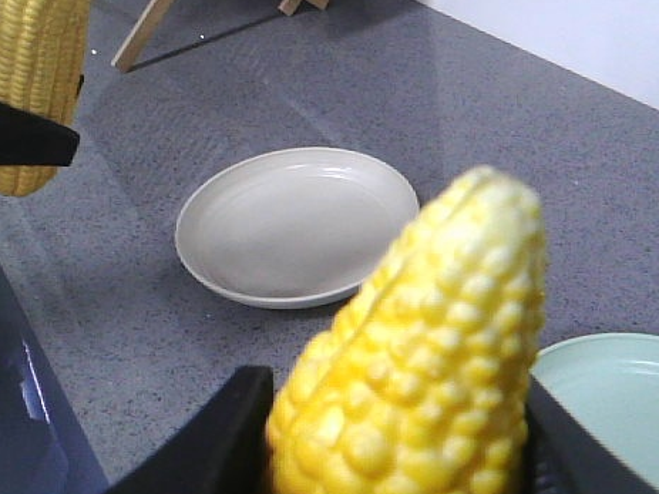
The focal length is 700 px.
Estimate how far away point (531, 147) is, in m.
0.699
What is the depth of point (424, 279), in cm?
8.6
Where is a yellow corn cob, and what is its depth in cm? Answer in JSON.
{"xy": [396, 432], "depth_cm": 8.3}
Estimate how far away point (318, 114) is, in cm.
78.3
